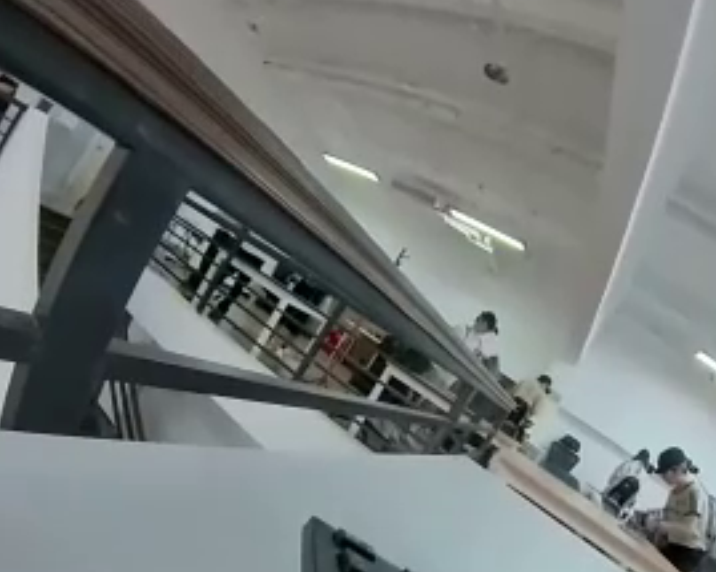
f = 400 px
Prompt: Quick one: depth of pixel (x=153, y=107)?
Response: about 25.2 centimeters

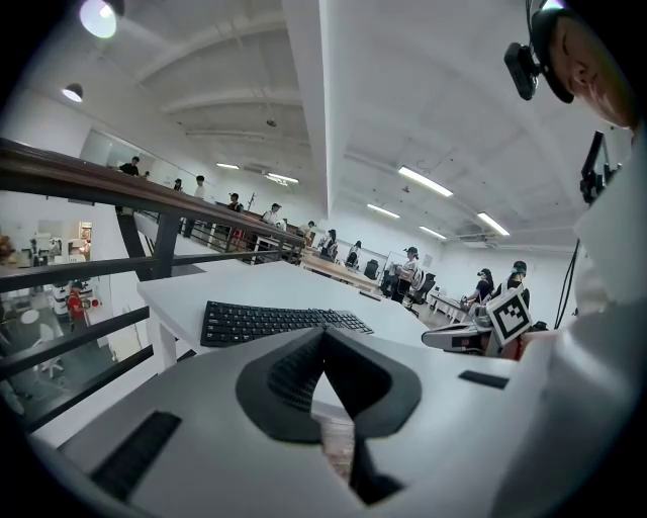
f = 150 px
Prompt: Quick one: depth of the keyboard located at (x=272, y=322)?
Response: about 29.2 centimeters

